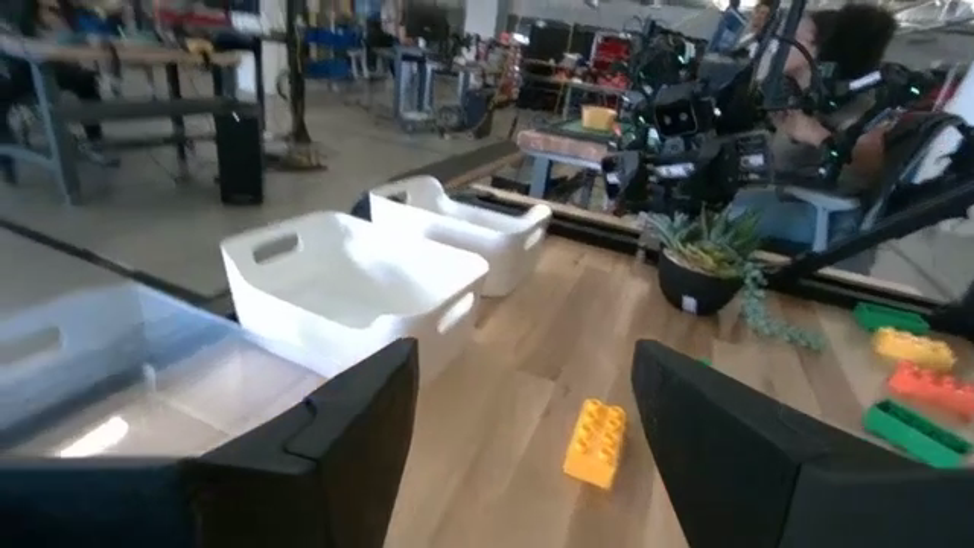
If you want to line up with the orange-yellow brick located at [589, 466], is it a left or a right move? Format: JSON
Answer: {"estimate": "right"}
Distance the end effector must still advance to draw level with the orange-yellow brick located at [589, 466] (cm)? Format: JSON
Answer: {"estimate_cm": 16.2}
